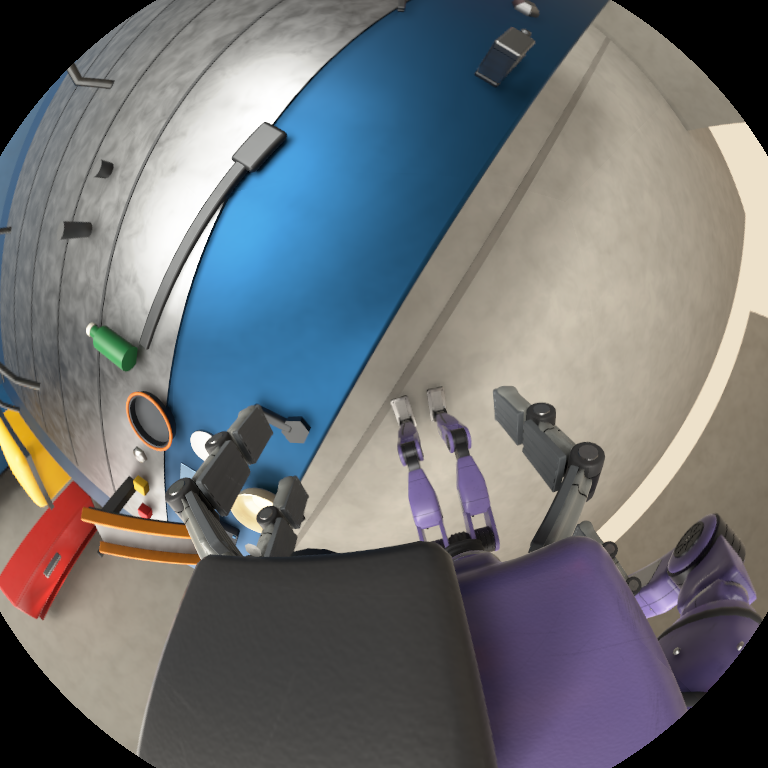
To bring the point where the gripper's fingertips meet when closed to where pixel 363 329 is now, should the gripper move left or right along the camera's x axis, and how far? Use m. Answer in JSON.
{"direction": "left", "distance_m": 0.035}

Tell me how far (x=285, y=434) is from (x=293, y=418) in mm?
36

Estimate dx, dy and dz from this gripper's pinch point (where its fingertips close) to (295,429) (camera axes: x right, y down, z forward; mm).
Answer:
(-166, 57, 327)

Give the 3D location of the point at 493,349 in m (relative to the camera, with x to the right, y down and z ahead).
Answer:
(0.605, -0.191, 1.395)

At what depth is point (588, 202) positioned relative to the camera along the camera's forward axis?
1.034 meters

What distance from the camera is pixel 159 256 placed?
0.342m

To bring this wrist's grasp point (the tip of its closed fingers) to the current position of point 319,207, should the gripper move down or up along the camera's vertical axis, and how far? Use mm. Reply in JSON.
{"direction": "up", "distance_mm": 304}

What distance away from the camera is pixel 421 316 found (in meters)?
1.314

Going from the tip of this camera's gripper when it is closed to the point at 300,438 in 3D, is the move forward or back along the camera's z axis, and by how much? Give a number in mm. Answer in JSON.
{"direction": "forward", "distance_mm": 335}

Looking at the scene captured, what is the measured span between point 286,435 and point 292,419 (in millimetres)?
36

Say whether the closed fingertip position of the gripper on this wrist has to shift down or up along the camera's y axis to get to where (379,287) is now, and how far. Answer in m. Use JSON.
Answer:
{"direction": "up", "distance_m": 0.180}

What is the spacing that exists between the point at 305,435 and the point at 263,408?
95 mm

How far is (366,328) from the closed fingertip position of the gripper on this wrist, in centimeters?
30.6

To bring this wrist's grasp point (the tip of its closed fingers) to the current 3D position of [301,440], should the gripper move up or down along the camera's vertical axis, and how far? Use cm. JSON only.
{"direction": "down", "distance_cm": 8.0}

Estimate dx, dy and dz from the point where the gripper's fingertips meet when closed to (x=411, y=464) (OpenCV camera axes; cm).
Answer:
(10.4, 28.1, 84.7)

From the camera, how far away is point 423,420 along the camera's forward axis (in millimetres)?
1551

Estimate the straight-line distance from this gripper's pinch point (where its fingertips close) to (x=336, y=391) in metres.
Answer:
0.334

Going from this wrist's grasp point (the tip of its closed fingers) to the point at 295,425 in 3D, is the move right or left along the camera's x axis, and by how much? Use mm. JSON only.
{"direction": "left", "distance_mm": 165}

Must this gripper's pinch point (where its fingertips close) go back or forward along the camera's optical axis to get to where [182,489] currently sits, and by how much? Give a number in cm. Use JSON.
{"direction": "back", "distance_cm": 7.6}

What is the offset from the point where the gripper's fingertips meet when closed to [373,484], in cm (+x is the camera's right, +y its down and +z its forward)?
(-7.2, 65.3, 158.5)
